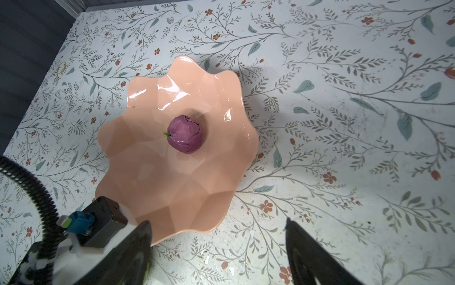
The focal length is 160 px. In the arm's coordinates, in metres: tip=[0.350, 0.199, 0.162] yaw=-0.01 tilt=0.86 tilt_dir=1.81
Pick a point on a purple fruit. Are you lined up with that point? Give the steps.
Purple fruit: at (185, 138)
Spot straight below the gripper: (246, 213)
Offset right in the picture ~ -0.074 m
Offset up in the picture ~ 0.095 m
Picture right, in the arm's axes = (cos(yaw), sin(yaw)) = (cos(-0.01), sin(-0.01)) = (1.000, -0.010)
Picture up, in the arm's axes = (-sin(yaw), cos(yaw)) = (0.010, 1.000)
Move = offset right * picture right + offset up * picture up = -0.074 * (1.000, -0.010) + 0.095 * (0.010, 1.000) = (-0.073, 0.096) m
Goal = tip + move = (0.350, 0.199) + (-0.073, 0.096) = (0.277, 0.295) m
Length of the move = sqrt((-0.073)**2 + 0.096**2) = 0.121 m
Lined up (within 0.02 m)? 0.121 >= 0.02, so no
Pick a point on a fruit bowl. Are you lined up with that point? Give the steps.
Fruit bowl: at (176, 189)
Spot straight below the gripper: (246, 213)
Offset right in the picture ~ -0.107 m
Offset up in the picture ~ 0.033 m
Picture right, in the arm's axes = (cos(yaw), sin(yaw)) = (cos(-0.01), sin(-0.01)) = (1.000, -0.010)
Picture up, in the arm's axes = (-sin(yaw), cos(yaw)) = (0.010, 1.000)
Move = offset right * picture right + offset up * picture up = -0.107 * (1.000, -0.010) + 0.033 * (0.010, 1.000) = (-0.107, 0.034) m
Goal = tip + move = (0.350, 0.199) + (-0.107, 0.034) = (0.243, 0.233) m
Length of the move = sqrt((-0.107)**2 + 0.034**2) = 0.112 m
Lined up (within 0.02 m)? 0.112 >= 0.02, so no
